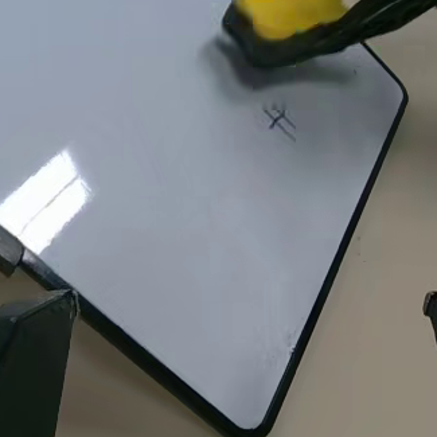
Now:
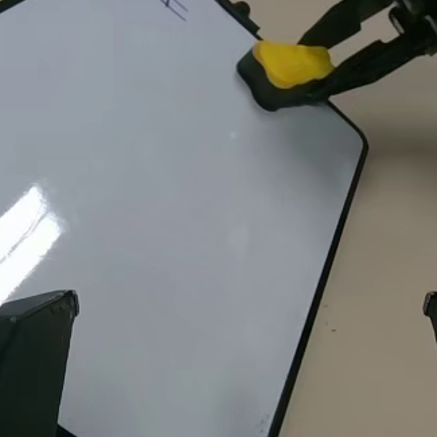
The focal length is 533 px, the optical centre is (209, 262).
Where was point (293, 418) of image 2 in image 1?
[311, 362]
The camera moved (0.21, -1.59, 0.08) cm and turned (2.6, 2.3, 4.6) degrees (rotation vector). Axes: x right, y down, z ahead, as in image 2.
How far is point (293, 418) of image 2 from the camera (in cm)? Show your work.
In image 1: (311, 362)
Lens distortion: small
Without the rotation = (311, 362) rotated by (-2.6, -2.3, -4.6) degrees = (298, 379)
Disparity in y = 379 - 418 = -39 px
Pixels from centre = 379 - 262 = 117 px
Depth = (focal length * move down - pixels from centre * move ahead) / disparity = (533 * (-1.59) - 117 * 0.08) / (-39) = (-847.47 - 9.36) / (-39) = -856.83 / (-39) = 22.0 cm
